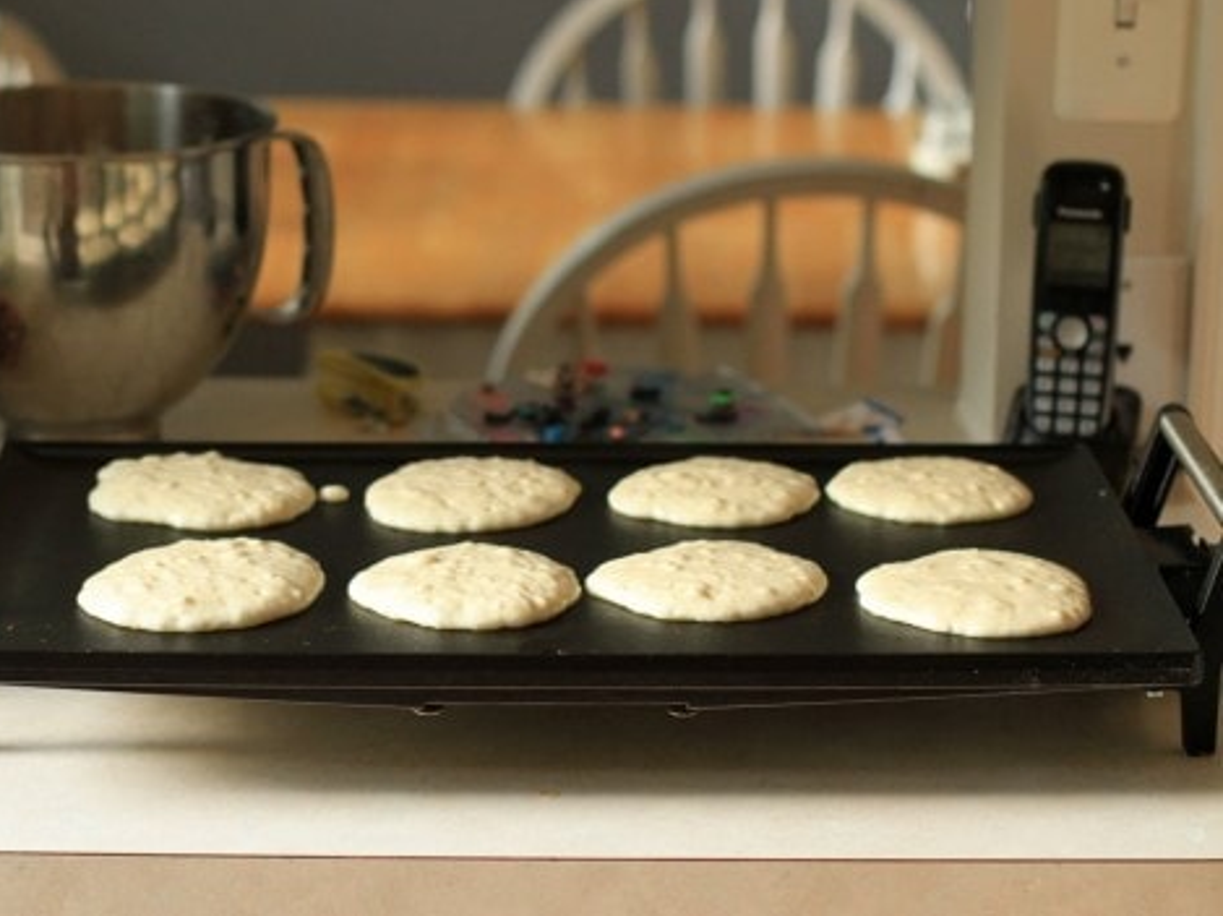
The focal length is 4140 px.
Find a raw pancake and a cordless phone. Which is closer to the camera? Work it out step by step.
Raw pancake: pixel (204, 585), depth ≈ 195.8 cm
Cordless phone: pixel (1075, 298), depth ≈ 221.5 cm
Compare the depths: 195.8 < 221.5
Answer: raw pancake
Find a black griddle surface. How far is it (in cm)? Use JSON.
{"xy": [569, 653], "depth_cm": 189.5}
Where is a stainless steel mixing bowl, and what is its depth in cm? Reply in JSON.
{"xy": [87, 241], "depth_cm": 222.6}
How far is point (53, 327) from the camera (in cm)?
225.2
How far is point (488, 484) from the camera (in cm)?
210.7
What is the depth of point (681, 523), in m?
2.073
